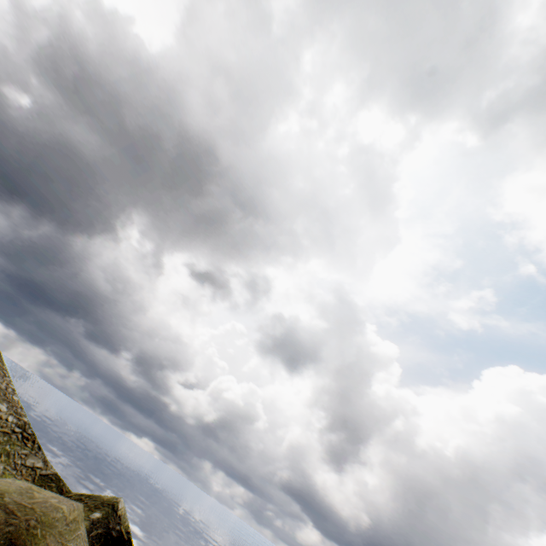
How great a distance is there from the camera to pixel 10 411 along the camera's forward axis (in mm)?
33656

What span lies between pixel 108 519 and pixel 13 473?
11280mm

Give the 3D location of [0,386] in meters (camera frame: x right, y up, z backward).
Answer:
(-35.10, -14.67, -35.16)

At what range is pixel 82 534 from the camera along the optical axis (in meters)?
14.4

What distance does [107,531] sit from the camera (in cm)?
2748

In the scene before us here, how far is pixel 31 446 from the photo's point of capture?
32.4 m

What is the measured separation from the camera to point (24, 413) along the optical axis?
35.3 meters

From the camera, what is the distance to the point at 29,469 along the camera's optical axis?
30281 mm

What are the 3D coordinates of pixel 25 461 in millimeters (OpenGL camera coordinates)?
(-27844, -21135, -30672)

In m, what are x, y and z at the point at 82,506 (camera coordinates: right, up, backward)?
(-10.85, -13.28, -15.54)

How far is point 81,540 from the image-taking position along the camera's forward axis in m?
14.0

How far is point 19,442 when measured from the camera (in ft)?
104

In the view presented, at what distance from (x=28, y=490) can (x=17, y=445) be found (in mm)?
24664

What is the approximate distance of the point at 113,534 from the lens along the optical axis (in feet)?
91.1

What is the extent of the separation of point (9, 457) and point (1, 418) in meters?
5.06

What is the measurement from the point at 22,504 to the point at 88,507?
21.9 meters

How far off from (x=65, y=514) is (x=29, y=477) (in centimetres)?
2416
